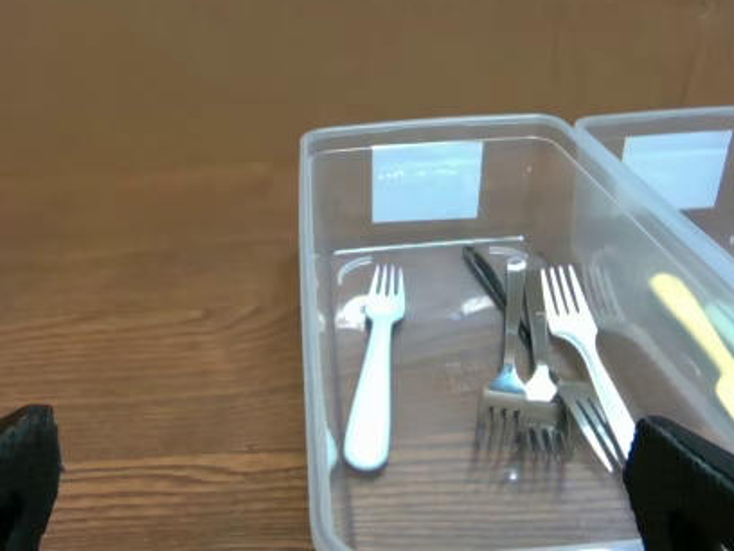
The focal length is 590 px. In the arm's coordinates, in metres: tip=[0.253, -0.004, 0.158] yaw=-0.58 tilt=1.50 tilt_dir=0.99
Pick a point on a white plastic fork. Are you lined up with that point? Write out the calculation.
White plastic fork: pixel (367, 431)
Spot straight below the gripper: below the picture
Offset right in the picture ≈ 0.006 m
Offset up in the picture ≈ 0.138 m
Picture right, in the arm's axes = (cos(yaw), sin(yaw)) = (cos(-0.58), sin(-0.58)) = (0.836, -0.548)
Picture up, in the arm's axes = (-sin(yaw), cos(yaw)) = (0.548, 0.836)
Move = offset right × picture right + offset up × picture up = 0.006 × (0.836, -0.548) + 0.138 × (0.548, 0.836) = (0.081, 0.112) m
Target = tip + move = (0.253, -0.004) + (0.081, 0.112) = (0.334, 0.108) m
Length of the move = √(0.081² + 0.112²) = 0.138 m
Lined up (within 0.02 m)? 0.138 ≥ 0.02, so no
